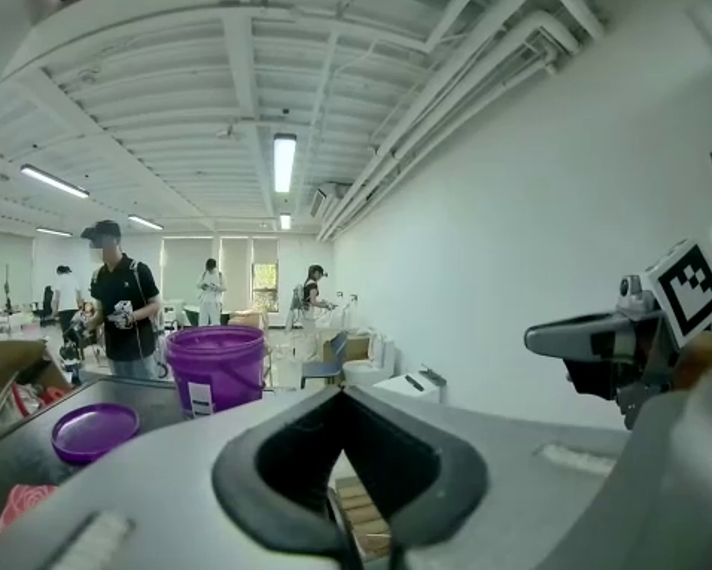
1. Distance from camera: which is greater, the surface at (239, 219) or the surface at (472, 154)?
The surface at (239, 219)
2. is there a purple bucket here
Reply YES or NO.
YES
3. Please tell me the depth of the surface at (449, 325) as seen from the camera. A rough figure will do.
1.8 m
